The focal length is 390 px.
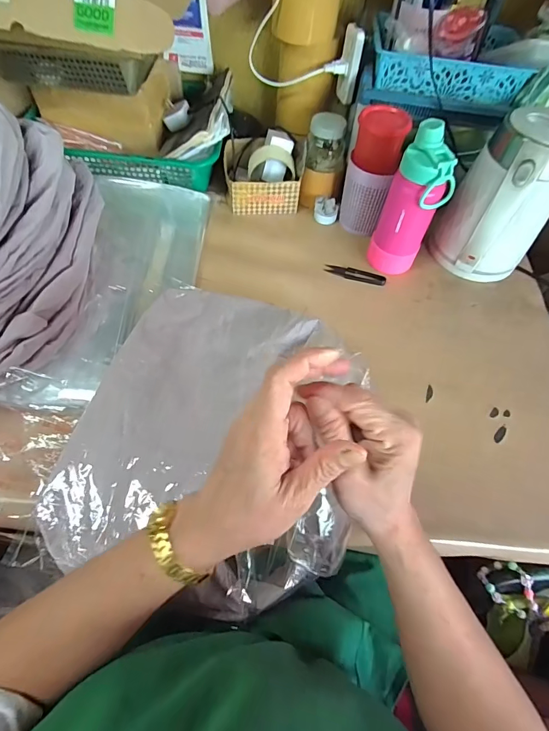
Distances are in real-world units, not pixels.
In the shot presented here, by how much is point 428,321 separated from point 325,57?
0.469 metres

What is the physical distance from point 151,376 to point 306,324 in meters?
0.205

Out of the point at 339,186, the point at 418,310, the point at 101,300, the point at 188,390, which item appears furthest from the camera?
the point at 339,186

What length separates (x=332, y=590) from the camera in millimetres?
479

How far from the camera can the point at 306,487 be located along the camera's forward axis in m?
0.233

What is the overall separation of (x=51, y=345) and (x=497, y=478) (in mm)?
580

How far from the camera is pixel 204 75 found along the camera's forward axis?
0.747 meters

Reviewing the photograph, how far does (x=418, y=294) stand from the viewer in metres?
0.628

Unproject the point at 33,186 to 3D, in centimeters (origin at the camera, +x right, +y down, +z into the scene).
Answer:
(-30.8, -23.0, 49.3)

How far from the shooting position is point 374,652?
0.424m

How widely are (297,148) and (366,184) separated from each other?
151 millimetres

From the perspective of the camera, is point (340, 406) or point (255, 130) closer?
point (340, 406)

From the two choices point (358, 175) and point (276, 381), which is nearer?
point (276, 381)

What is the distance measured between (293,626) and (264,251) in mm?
540

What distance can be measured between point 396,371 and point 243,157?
0.508m

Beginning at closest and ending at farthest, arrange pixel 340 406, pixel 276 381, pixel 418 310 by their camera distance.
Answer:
pixel 276 381
pixel 340 406
pixel 418 310

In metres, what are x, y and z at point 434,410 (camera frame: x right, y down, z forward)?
(0.213, 0.060, 0.514)

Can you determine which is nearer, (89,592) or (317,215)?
(89,592)

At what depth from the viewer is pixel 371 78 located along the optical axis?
61.0 cm

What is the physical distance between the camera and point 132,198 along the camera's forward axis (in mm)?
660

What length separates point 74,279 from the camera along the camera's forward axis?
0.510 m

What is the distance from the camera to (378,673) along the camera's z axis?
1.355ft

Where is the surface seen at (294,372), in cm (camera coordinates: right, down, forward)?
(1.2, 0.4, 23.6)
